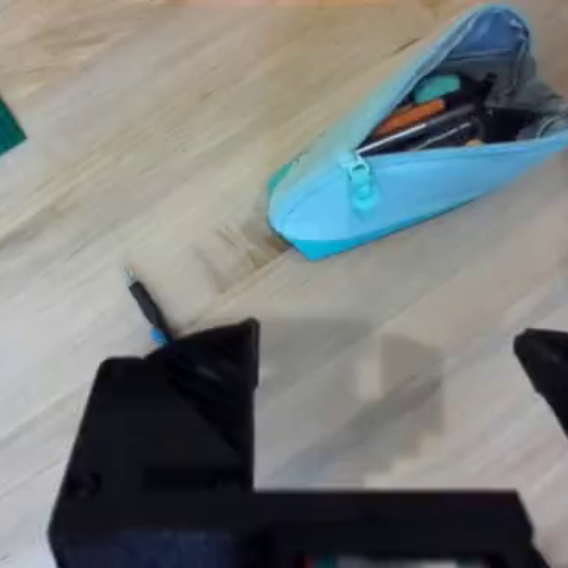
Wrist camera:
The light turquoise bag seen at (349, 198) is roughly 4.0 inches across.
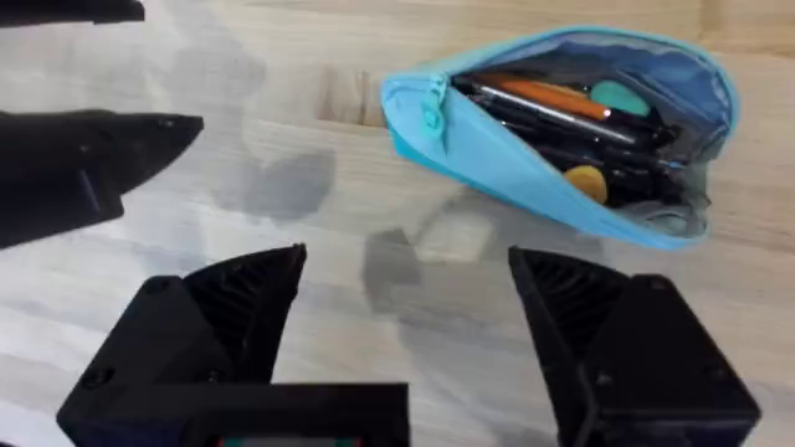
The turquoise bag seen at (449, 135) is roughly 4.5 inches across.
